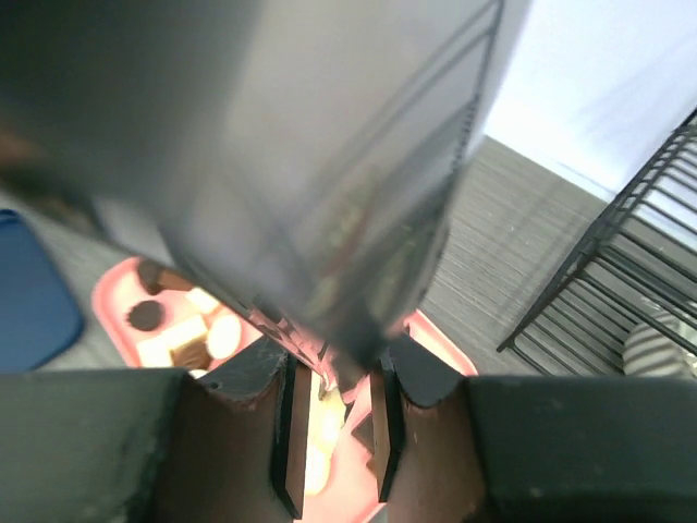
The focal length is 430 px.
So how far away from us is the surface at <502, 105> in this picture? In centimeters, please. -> 52.0 cm
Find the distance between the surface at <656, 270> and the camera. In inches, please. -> 16.9 in
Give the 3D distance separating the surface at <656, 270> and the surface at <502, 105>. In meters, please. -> 0.253 m
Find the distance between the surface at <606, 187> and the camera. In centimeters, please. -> 48.6 cm
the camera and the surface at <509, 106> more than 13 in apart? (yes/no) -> yes
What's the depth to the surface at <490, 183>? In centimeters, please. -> 48.4 cm
